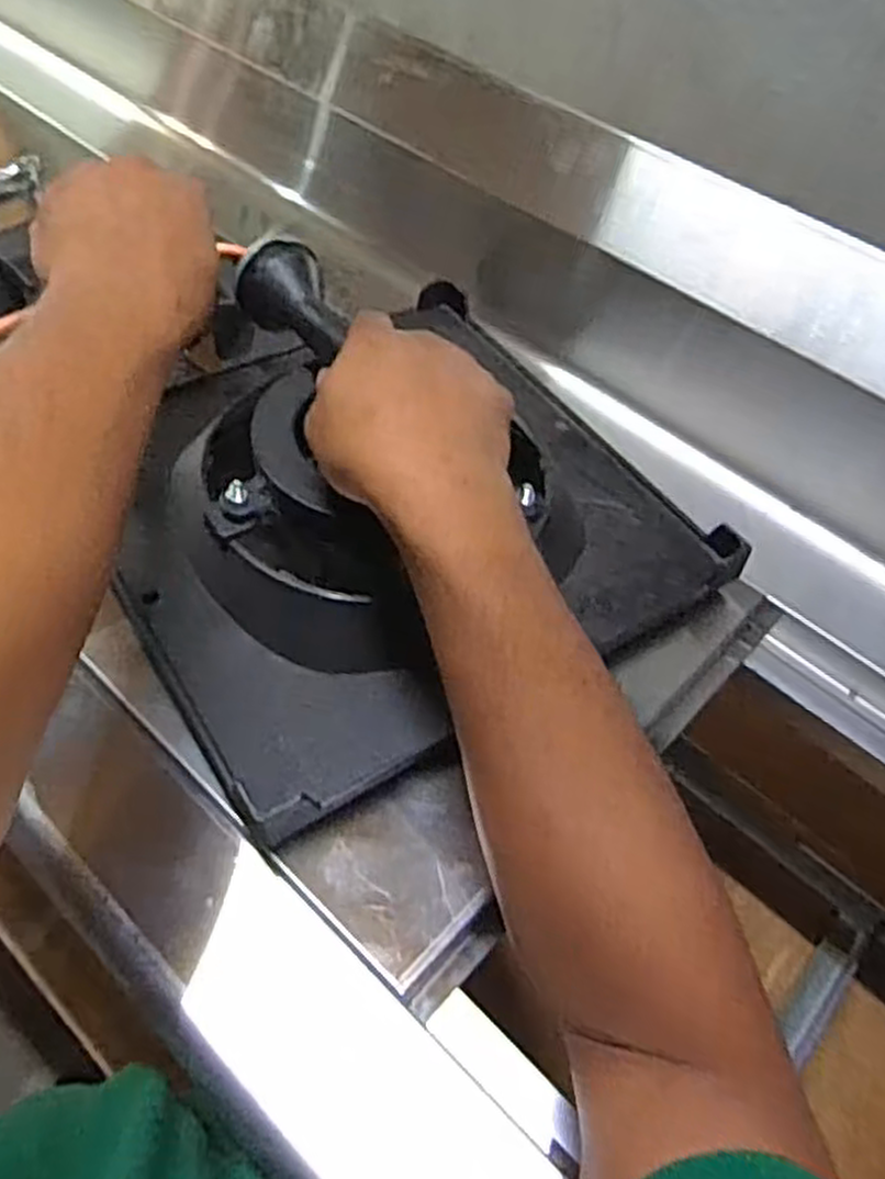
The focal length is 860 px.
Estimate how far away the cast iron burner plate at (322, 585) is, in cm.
47.8
